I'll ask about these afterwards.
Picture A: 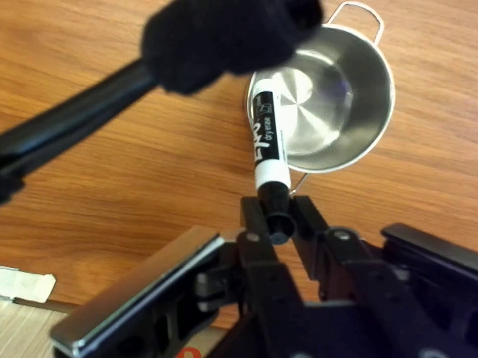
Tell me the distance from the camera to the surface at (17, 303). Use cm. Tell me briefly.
Roughly 30.5 cm.
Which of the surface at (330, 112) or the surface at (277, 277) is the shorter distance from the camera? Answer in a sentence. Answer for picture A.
The surface at (277, 277) is nearer the lens.
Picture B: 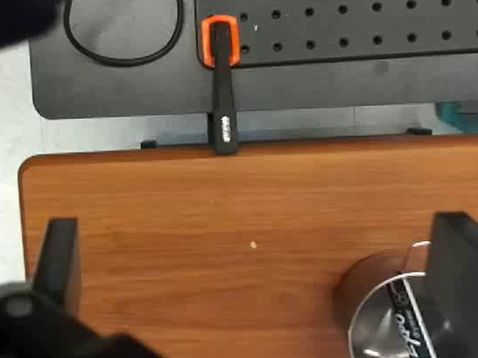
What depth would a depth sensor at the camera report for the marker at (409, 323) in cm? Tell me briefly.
Looks like 50.0 cm.
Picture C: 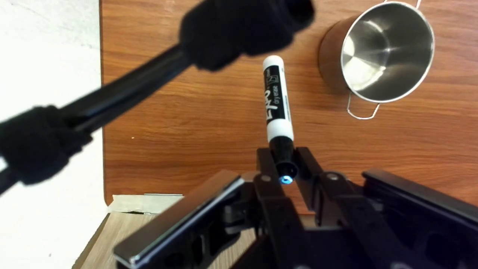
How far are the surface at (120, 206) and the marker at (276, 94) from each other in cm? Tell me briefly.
26.4 cm
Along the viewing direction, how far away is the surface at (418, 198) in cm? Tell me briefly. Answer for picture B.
Looks like 53.8 cm.
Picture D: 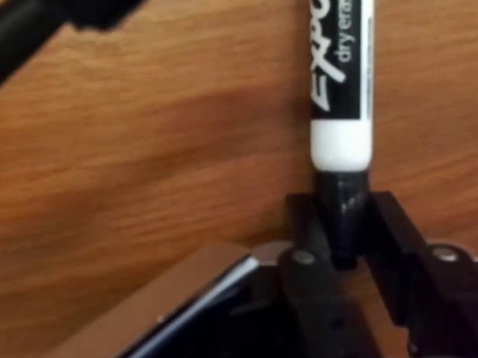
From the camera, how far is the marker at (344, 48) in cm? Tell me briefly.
Maybe 15.1 cm.
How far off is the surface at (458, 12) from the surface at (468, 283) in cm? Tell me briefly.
Roughly 9.2 cm.
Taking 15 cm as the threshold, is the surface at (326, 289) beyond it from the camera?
No.
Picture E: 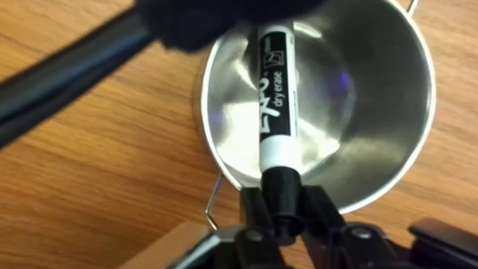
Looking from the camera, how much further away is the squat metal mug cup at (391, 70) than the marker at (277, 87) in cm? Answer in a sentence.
The squat metal mug cup at (391, 70) is farther by 2.9 cm.
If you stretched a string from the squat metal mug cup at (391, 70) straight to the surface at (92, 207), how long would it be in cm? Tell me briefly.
roughly 16.5 cm
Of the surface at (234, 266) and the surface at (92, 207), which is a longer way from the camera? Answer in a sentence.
The farther one is the surface at (92, 207).
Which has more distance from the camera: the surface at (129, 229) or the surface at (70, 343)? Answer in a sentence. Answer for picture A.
The surface at (129, 229) is farther.
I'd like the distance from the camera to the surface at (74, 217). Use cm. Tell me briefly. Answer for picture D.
Around 17.3 cm.
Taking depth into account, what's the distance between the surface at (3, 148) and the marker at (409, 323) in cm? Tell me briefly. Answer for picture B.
105.7 cm or so.
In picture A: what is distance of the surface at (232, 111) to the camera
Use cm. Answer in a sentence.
The depth is 30.7 cm.
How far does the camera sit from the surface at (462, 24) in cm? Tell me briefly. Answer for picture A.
About 32.7 cm.
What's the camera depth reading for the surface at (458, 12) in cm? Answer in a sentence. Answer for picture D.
The surface at (458, 12) sits about 17.1 cm away.
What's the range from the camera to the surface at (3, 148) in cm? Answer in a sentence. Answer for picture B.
It's about 133.3 cm away.
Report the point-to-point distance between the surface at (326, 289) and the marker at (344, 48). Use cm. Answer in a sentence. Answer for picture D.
It comes to 6.8 cm.
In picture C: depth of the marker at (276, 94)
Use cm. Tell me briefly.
Close to 18.9 cm.
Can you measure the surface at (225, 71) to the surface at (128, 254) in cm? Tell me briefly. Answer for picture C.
Roughly 26.9 cm in a straight line.
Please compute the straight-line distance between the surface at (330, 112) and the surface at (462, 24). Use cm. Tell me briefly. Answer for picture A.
Close to 14.1 cm.
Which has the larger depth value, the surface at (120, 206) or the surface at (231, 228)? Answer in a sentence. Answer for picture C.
It would be the surface at (120, 206).
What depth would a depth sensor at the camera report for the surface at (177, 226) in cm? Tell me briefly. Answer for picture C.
Approximately 9.4 cm.
